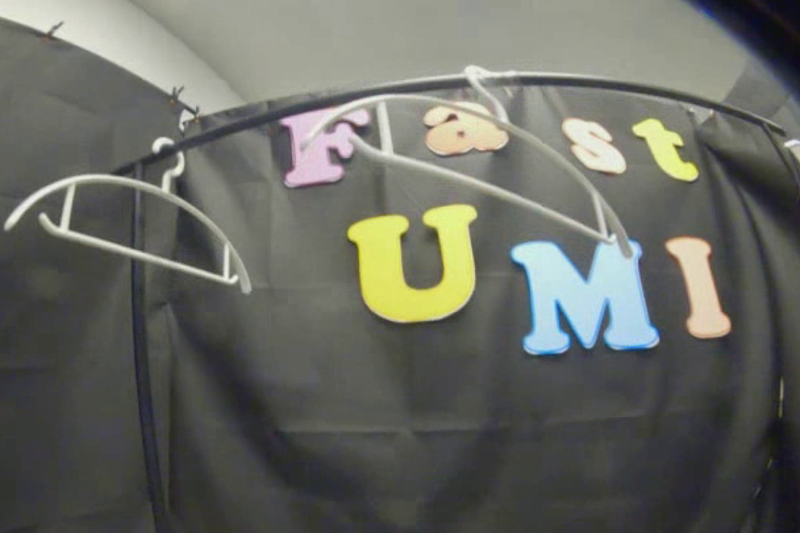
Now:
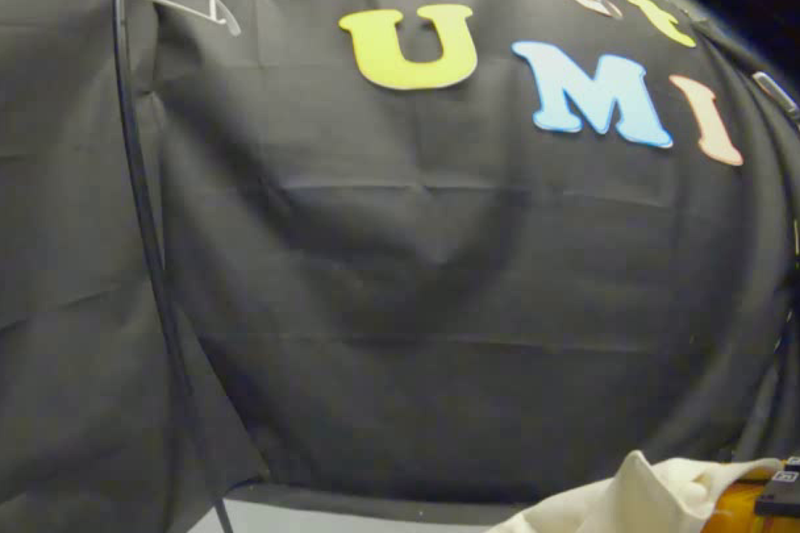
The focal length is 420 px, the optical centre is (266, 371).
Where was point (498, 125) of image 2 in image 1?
[488, 357]
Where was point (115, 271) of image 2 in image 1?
[122, 488]
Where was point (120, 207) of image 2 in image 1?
[131, 426]
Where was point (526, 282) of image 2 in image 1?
[503, 511]
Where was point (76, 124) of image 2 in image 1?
[97, 339]
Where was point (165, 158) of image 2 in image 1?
[174, 385]
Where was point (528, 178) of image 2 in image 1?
[512, 412]
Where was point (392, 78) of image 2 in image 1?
[393, 308]
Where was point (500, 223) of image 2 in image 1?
[482, 459]
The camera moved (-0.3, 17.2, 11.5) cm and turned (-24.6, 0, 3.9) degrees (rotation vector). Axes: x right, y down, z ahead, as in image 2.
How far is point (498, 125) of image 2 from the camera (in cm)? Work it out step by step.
Same point in image 1: (488, 357)
Lens distortion: too large to triangulate
Depth by eye: about 63.1 cm
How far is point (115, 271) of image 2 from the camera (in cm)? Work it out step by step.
Same point in image 1: (122, 488)
Lens distortion: too large to triangulate
Depth by eye: about 85.3 cm
